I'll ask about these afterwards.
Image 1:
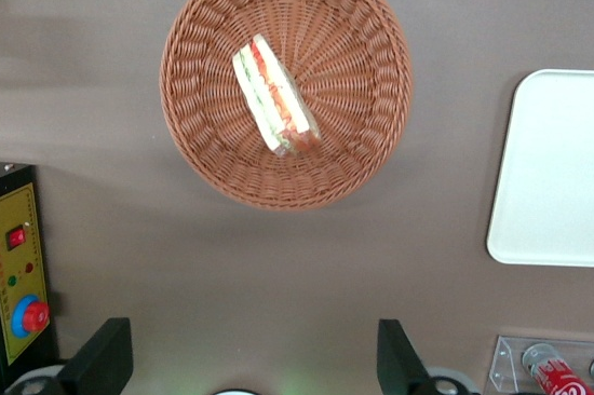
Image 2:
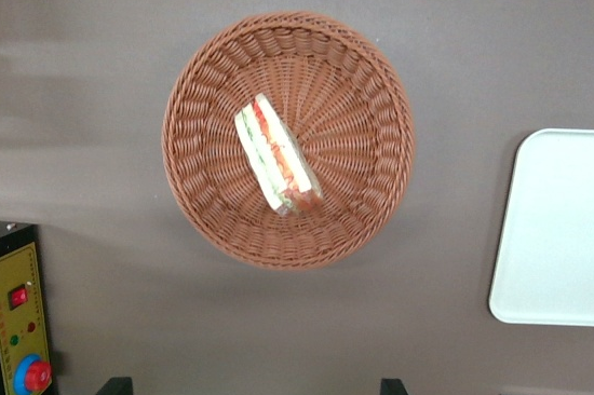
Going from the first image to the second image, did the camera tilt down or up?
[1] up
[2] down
[1] up
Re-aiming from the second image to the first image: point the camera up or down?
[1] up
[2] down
[2] down
